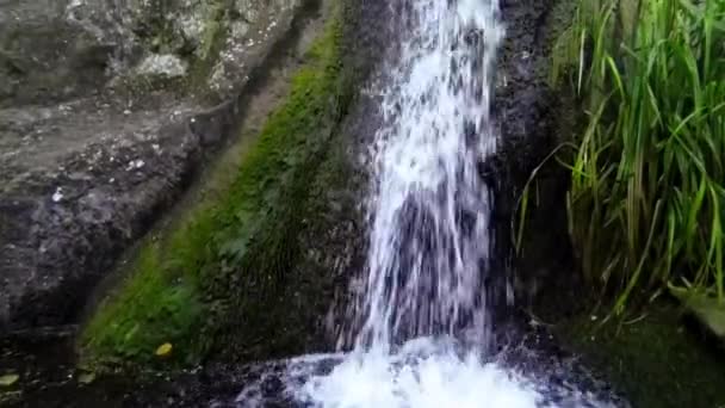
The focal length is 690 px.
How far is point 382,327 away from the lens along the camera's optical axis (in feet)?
9.16

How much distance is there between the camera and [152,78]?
3.10 m

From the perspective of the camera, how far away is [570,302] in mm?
2742

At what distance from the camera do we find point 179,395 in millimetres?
2412

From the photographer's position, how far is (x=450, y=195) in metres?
2.95

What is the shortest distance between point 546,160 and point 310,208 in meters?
0.98

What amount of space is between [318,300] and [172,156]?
84cm

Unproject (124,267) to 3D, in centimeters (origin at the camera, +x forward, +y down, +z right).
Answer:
(271, 25, -94)

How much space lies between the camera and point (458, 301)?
2852 millimetres

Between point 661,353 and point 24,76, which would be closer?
point 661,353

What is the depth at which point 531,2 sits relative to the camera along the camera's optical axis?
10.4 ft

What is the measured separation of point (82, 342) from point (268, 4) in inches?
64.2

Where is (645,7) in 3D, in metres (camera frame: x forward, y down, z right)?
(2.70, -0.77, 1.11)

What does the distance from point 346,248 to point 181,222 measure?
2.17 ft

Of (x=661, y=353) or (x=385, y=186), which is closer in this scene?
(x=661, y=353)

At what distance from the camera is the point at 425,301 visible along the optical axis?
2.86 m

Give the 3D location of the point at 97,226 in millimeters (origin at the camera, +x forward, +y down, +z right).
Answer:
(2723, 87, -1048)

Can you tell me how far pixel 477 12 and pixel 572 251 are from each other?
50.3 inches

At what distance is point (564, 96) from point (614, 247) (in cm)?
66

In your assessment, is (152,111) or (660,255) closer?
(660,255)

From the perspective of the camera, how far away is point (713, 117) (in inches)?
96.7
